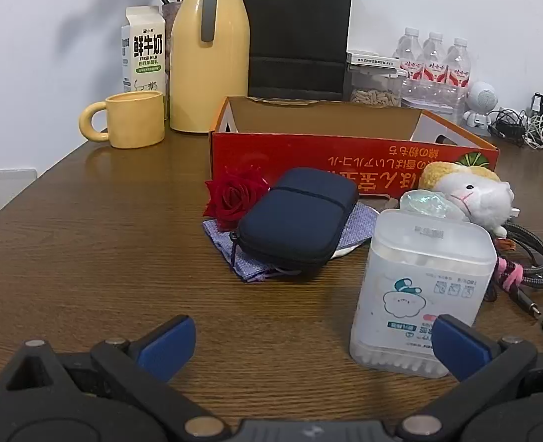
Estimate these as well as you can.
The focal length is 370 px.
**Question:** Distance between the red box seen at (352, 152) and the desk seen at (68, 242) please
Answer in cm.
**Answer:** roughly 29 cm

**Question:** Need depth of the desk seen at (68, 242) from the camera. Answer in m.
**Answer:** 0.30 m, roughly.

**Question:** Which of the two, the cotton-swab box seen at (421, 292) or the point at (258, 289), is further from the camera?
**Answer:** It's the point at (258, 289).

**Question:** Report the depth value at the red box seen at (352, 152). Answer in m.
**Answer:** Around 0.36 m.

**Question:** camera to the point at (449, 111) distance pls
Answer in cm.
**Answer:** Estimated at 70 cm.

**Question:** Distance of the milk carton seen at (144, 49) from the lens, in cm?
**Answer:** Looks like 62 cm.

